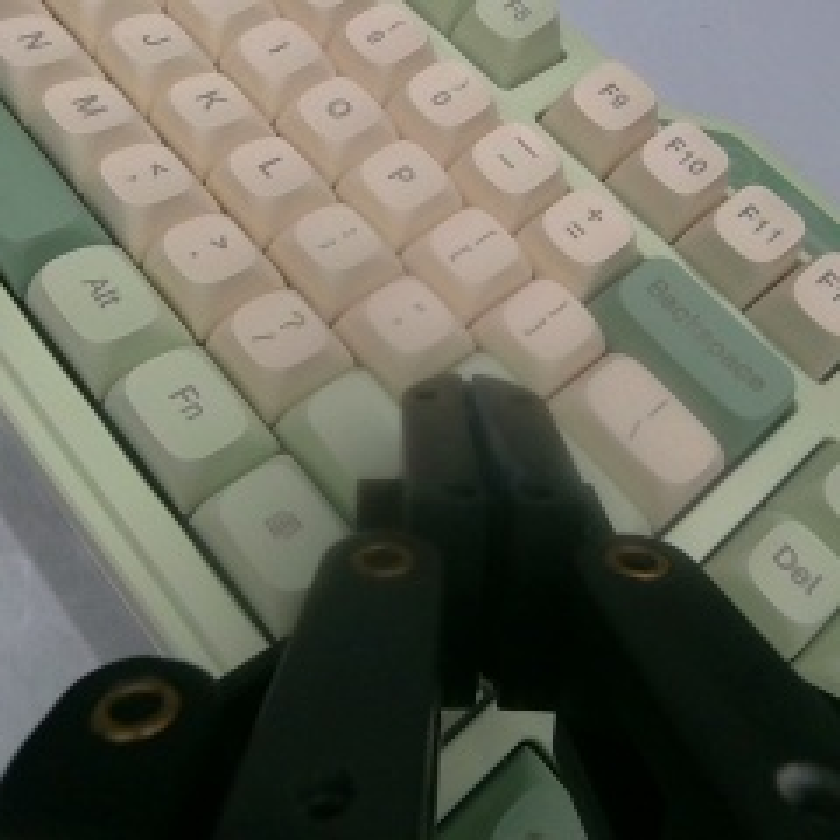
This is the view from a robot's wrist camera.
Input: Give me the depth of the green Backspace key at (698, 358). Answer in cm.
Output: 12.7 centimeters
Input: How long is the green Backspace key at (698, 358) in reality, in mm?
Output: 36 millimeters
